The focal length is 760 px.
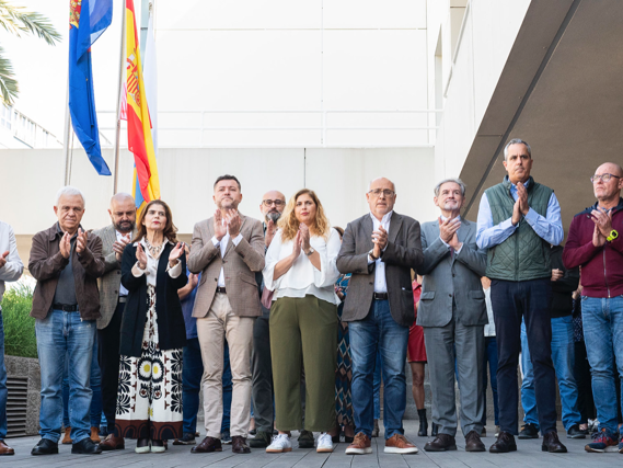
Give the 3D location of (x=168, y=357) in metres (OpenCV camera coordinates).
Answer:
(-0.97, 0.84, 5.19)

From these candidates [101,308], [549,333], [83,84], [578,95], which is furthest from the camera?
[83,84]

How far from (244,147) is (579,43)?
8.18m

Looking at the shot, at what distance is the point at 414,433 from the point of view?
7.31 metres

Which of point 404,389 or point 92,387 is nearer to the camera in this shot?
point 404,389

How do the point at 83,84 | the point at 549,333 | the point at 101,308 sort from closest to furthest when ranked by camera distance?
the point at 549,333 → the point at 101,308 → the point at 83,84

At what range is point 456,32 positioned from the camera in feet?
39.6

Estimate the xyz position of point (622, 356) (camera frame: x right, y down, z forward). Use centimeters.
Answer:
(192, 76, 463)

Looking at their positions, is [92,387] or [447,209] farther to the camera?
[92,387]

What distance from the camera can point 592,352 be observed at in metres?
4.78

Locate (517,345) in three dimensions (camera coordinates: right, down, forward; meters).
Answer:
(1.28, 0.69, 4.66)

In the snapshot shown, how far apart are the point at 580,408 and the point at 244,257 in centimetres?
417

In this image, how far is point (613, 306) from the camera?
4705 mm

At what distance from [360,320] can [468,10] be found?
214 inches

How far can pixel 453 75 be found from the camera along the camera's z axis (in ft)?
35.0

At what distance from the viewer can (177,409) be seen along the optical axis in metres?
5.16

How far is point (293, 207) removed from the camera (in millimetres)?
5260

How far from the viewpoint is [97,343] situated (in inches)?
232

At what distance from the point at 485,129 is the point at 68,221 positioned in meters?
4.94

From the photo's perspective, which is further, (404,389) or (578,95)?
(578,95)

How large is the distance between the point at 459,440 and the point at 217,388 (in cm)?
206

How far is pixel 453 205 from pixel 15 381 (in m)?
4.76

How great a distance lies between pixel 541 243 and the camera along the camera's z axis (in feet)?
15.3
